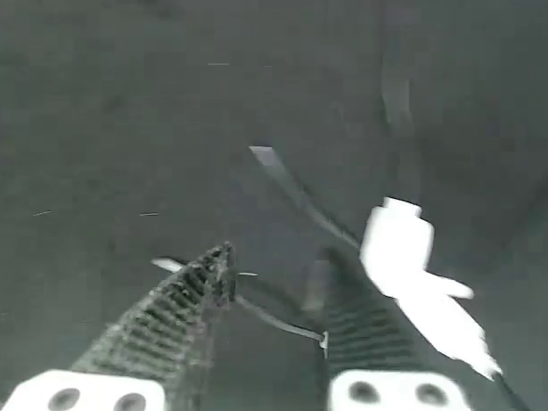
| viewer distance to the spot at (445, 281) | 28.4 centimetres |
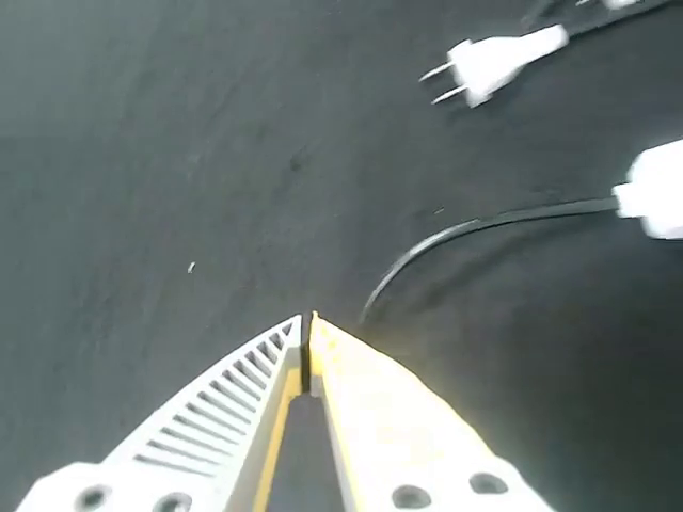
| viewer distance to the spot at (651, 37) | 18.5 centimetres |
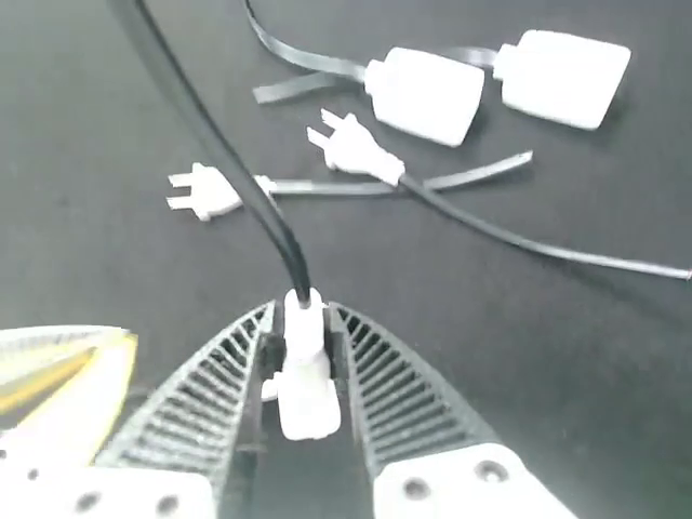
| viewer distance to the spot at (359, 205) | 24.7 centimetres |
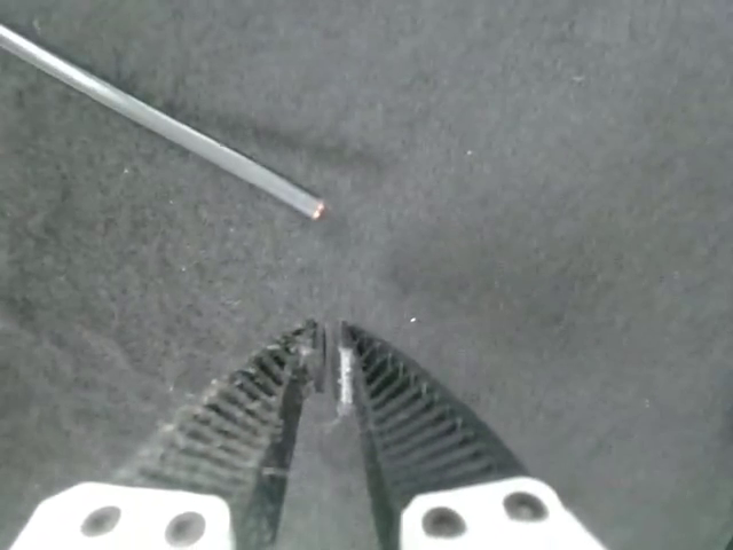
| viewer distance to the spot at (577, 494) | 17.5 centimetres |
